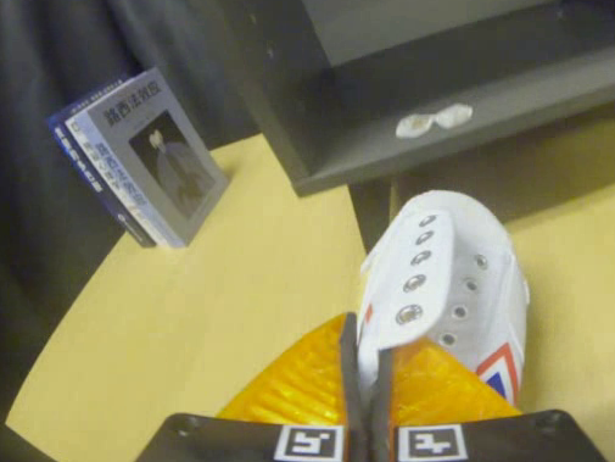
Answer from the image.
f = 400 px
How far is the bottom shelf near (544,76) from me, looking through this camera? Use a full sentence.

Measured from the camera, the bottom shelf near (544,76) is 9.8 inches away.

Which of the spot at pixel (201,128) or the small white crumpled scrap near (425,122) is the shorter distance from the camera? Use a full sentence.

Of the small white crumpled scrap near (425,122) and the spot at pixel (201,128), the one nearer the lens is the small white crumpled scrap near (425,122).

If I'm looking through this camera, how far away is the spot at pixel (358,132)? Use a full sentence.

Along the camera's viewing axis, the spot at pixel (358,132) is 12.0 inches out.

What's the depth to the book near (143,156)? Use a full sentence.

The book near (143,156) is at a depth of 19.6 inches.

